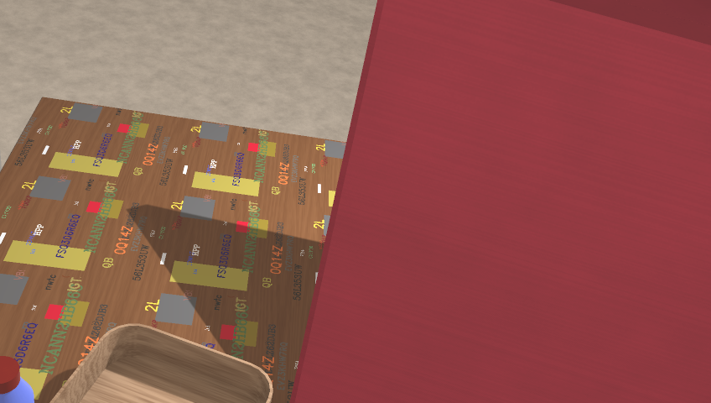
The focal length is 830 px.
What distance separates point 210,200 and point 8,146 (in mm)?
1699

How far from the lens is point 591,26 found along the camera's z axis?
260 millimetres

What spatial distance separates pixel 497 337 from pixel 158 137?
94.4cm

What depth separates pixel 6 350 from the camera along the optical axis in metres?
0.852

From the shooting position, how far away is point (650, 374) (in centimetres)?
33.0

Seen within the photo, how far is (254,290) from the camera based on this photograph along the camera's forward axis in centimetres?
99.0

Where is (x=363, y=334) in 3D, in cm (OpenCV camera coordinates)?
(0.3, 5.7, 35.6)

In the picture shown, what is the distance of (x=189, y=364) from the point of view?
856 millimetres

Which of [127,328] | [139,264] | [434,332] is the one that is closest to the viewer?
[434,332]

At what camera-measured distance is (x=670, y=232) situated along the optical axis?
0.293m

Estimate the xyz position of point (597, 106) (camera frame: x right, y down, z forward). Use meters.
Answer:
(0.080, -0.031, 0.274)

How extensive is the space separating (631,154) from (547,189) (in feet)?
0.102

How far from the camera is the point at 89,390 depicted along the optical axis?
2.711ft

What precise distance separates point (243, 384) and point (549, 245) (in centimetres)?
59.6

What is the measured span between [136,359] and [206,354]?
0.085 metres

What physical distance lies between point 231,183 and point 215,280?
198 millimetres

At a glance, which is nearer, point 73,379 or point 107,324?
point 73,379

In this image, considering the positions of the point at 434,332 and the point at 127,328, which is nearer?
the point at 434,332

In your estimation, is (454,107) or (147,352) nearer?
(454,107)

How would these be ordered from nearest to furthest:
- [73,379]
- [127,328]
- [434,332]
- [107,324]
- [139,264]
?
[434,332] < [73,379] < [127,328] < [107,324] < [139,264]

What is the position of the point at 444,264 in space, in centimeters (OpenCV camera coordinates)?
(3.5, 2.5, 32.5)

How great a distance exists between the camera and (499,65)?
274 mm

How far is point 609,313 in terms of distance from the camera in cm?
31.9
